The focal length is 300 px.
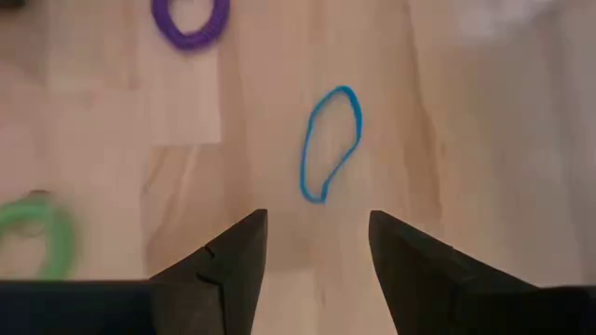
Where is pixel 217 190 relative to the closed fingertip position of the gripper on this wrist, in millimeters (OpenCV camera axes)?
(-56, -6, 67)

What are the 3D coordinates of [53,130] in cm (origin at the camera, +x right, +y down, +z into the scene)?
(-13.3, -2.1, 16.4)

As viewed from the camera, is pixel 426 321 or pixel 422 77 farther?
pixel 422 77

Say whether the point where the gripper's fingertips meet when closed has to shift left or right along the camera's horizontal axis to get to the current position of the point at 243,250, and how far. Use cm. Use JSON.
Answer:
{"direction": "left", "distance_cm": 2.3}

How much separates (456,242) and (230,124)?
167 mm

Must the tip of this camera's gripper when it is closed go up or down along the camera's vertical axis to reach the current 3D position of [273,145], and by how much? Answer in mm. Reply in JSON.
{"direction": "up", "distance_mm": 33}

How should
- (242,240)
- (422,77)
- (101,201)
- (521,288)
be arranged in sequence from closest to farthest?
(521,288), (242,240), (101,201), (422,77)

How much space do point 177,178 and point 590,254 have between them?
29.6 cm

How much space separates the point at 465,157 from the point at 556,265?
103 mm

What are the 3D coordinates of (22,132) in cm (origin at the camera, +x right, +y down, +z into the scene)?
(-14.7, -2.0, 16.1)

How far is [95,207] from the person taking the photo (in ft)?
0.534

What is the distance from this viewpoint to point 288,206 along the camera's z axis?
7.20 inches

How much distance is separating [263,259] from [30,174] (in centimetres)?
14.7

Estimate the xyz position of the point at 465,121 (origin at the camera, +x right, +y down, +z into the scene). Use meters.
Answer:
(0.122, -0.034, 0.216)

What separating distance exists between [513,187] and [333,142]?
138mm

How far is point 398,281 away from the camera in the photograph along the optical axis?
82 mm

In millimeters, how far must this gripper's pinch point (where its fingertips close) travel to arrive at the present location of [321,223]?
78

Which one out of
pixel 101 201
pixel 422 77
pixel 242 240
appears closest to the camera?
pixel 242 240

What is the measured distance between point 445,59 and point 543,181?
117 mm

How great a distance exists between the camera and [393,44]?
8.40 inches

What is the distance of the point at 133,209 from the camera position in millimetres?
166

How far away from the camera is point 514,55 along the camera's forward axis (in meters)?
0.234

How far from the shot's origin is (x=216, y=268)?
0.064 metres

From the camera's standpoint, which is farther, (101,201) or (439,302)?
(101,201)

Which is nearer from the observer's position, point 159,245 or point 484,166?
point 159,245

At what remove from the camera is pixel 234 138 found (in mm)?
182

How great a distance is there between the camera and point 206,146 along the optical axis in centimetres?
17.9
